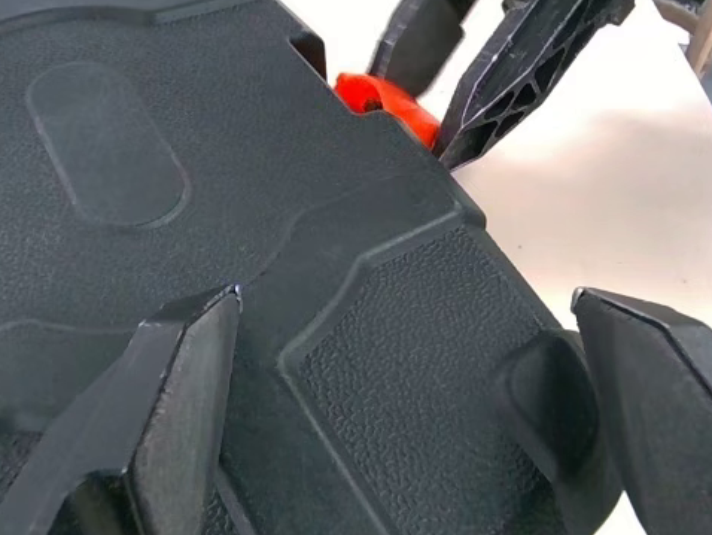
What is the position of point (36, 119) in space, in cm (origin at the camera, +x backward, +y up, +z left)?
(-13.1, 3.3, 7.1)

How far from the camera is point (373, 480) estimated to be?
0.095 meters

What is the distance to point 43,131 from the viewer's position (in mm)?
129

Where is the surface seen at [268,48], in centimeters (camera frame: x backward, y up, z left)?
(-15.6, 5.8, 2.3)

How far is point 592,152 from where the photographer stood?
0.744 ft

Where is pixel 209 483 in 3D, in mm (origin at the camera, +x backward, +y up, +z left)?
(-84, -31, 21)

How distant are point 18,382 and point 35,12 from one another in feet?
0.351

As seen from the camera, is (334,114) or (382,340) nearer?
(382,340)

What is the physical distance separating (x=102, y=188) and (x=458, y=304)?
0.077 m

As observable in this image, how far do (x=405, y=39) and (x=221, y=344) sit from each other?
12.8cm

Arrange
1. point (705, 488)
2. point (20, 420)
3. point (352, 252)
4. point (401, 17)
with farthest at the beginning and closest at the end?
point (401, 17), point (352, 252), point (20, 420), point (705, 488)

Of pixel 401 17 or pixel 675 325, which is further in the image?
pixel 401 17

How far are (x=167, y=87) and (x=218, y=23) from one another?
3.0 centimetres

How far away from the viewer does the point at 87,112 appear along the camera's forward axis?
0.135 metres

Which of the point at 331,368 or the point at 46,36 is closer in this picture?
the point at 331,368

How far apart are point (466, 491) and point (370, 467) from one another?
0.054 ft

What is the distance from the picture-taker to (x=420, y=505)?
3.70 inches

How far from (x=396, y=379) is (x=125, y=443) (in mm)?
55

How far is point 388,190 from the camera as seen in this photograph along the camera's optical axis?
13.1cm

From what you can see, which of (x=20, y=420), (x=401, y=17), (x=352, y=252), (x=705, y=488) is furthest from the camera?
(x=401, y=17)

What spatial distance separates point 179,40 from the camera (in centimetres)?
15.3

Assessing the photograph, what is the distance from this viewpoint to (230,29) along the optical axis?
0.159m

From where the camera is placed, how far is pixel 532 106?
156 millimetres
